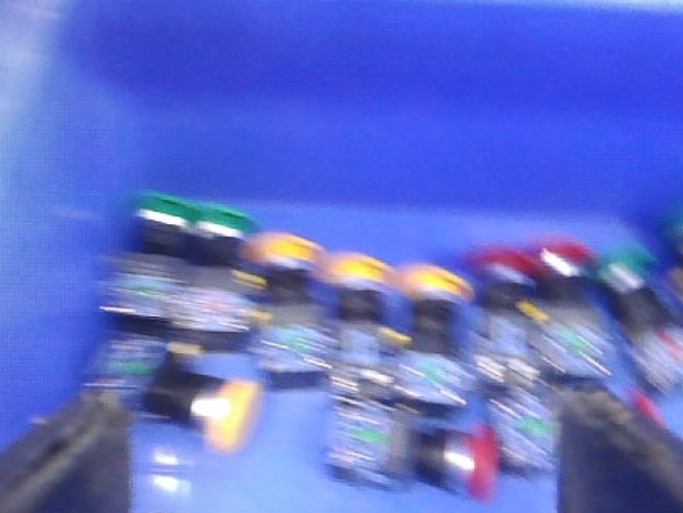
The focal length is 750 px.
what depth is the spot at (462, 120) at Roughly 400 mm.
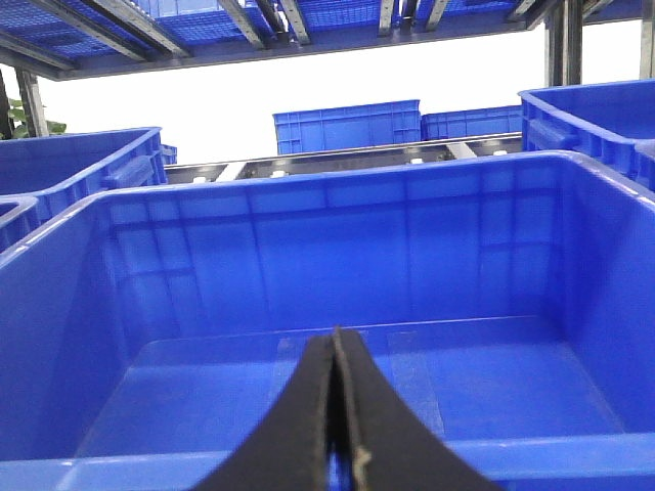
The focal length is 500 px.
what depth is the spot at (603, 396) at Roughly 382 mm.
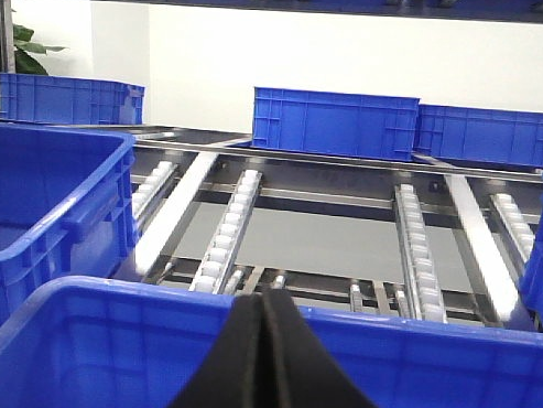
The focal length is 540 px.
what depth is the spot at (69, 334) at Roughly 445 mm.
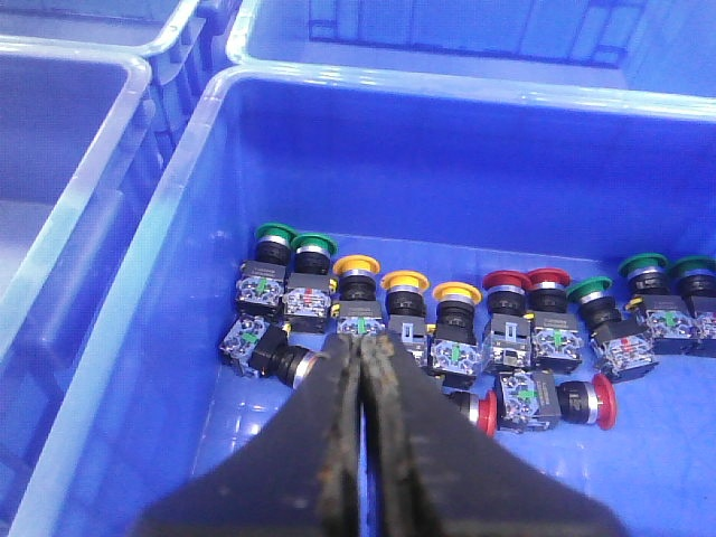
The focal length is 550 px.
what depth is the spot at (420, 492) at Roughly 62 mm.
